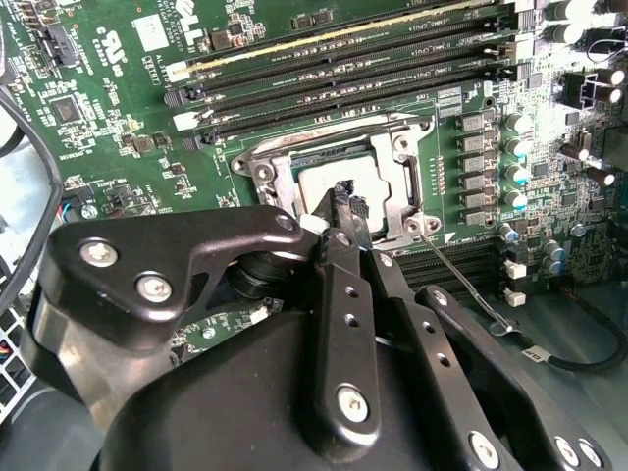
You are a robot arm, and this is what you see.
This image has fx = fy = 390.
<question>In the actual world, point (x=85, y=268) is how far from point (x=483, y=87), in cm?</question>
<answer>Around 18.3 cm.</answer>
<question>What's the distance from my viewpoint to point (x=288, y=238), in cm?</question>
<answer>Around 11.0 cm.</answer>
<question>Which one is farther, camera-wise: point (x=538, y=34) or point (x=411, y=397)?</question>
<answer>Point (x=538, y=34).</answer>
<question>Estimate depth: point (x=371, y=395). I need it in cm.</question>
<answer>Around 6.9 cm.</answer>
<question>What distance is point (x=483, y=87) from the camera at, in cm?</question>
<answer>Around 18.3 cm.</answer>
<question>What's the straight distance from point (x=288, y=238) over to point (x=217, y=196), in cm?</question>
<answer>Around 10.8 cm.</answer>
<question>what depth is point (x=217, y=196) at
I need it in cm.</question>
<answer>Around 20.6 cm.</answer>
